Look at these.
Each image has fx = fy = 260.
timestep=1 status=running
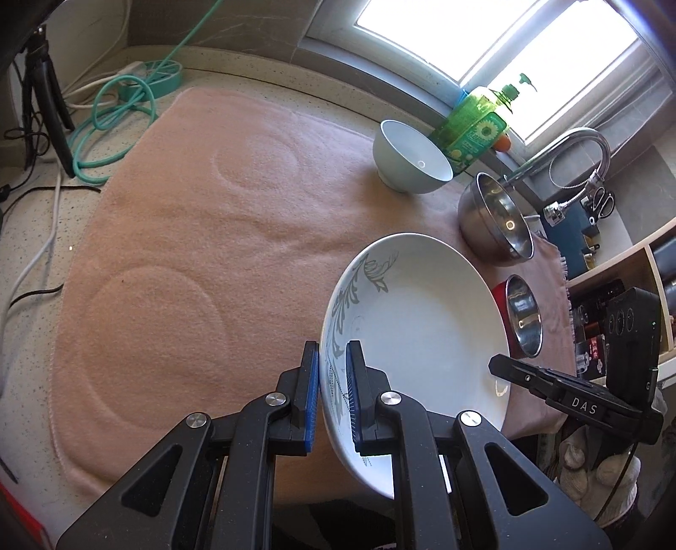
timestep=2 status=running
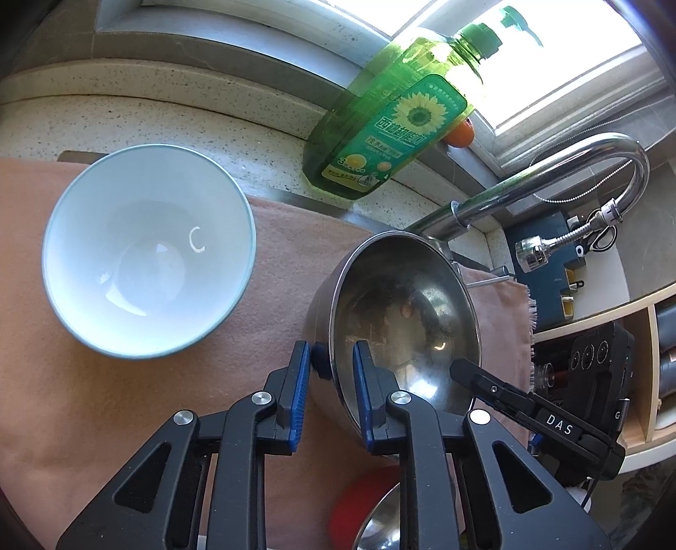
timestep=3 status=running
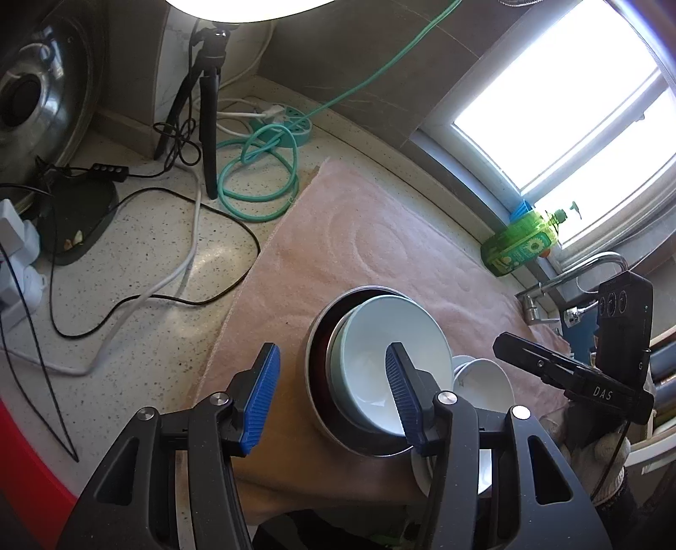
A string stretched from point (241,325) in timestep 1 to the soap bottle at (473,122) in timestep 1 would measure 45.8 centimetres.
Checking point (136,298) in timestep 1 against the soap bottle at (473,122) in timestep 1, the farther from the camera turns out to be the soap bottle at (473,122) in timestep 1.
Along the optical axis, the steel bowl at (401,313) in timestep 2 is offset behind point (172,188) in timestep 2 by 7.1 centimetres.
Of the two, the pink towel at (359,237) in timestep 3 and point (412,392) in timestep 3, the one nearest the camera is point (412,392) in timestep 3.
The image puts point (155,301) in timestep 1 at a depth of 15.1 centimetres.
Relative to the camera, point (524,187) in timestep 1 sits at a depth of 54.2 centimetres.
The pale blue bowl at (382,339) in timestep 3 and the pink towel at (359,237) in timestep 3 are 17.0 centimetres apart.
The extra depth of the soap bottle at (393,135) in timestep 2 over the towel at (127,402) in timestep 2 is 9.5 centimetres.
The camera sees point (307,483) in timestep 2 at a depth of 13.9 centimetres.
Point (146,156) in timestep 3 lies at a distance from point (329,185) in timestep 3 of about 27.3 centimetres.
